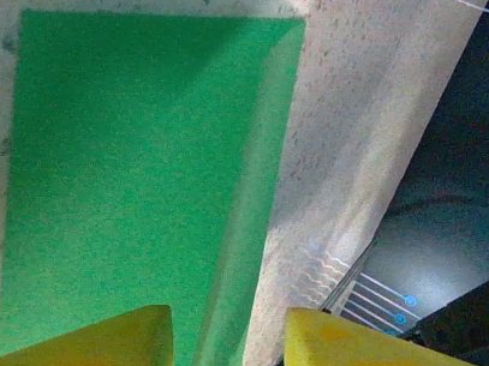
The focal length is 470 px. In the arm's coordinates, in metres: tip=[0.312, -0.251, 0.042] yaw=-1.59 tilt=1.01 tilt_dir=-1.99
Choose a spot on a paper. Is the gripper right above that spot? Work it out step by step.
Paper: pixel (126, 174)
Spot straight below the gripper: (113, 255)
Error right in the image ~ 0.009 m
Error up in the image ~ 0.019 m
Image right, in the arm's axes = (cos(yaw), sin(yaw)) = (cos(-1.59), sin(-1.59)) = (-0.019, -1.000)
Image up, in the arm's axes = (-sin(yaw), cos(yaw)) = (1.000, -0.019)
Move = error right * image right + error up * image up = 0.009 * (-0.019, -1.000) + 0.019 * (1.000, -0.019) = (0.019, -0.009) m
Goal = tip + move = (0.312, -0.251) + (0.019, -0.009) = (0.331, -0.260) m
Distance to move = sqrt(0.019**2 + (-0.009)**2) = 0.021 m
Lined up (within 0.02 m)? 0.021 >= 0.02, so no
